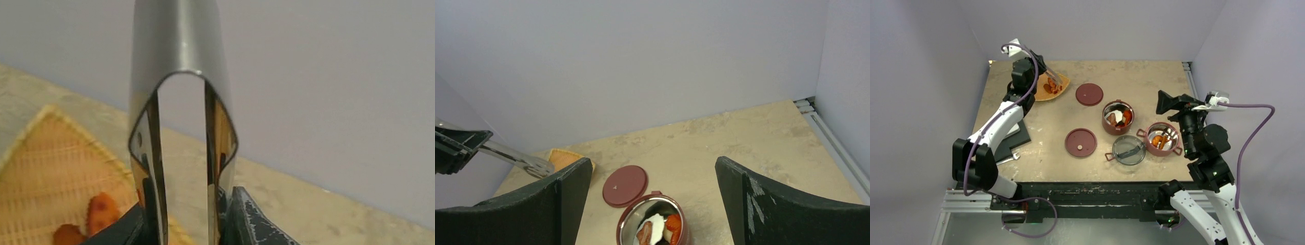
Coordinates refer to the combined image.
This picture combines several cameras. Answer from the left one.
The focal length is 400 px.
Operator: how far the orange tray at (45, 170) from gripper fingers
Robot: 0.325 metres
